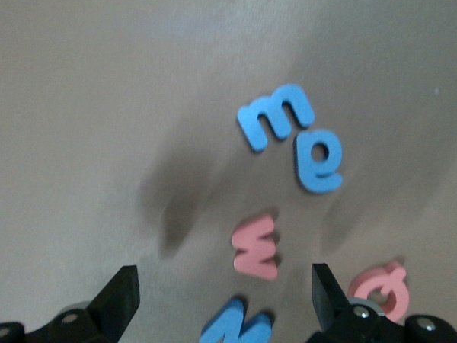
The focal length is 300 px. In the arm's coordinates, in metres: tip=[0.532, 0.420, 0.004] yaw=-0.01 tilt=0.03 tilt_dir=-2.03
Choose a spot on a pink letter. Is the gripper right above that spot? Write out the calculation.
Pink letter: at (257, 245)
Where the gripper would land: (227, 259)
Error right in the image ≈ 0.017 m
Error up in the image ≈ 0.011 m
Image right, in the arm's axes = (cos(yaw), sin(yaw)) = (cos(-0.01), sin(-0.01)) = (1.000, -0.010)
Image up, in the arm's axes = (-sin(yaw), cos(yaw)) = (0.010, 1.000)
Move = error right × image right + error up × image up = 0.017 × (1.000, -0.010) + 0.011 × (0.010, 1.000) = (0.017, 0.011) m
New position = tip + move = (0.532, 0.420) + (0.017, 0.011) = (0.549, 0.431) m
Distance to move = √(0.017² + 0.011²) = 0.02025 m
Lined up (within 0.02 m)? 0.02025 ≥ 0.02, so no
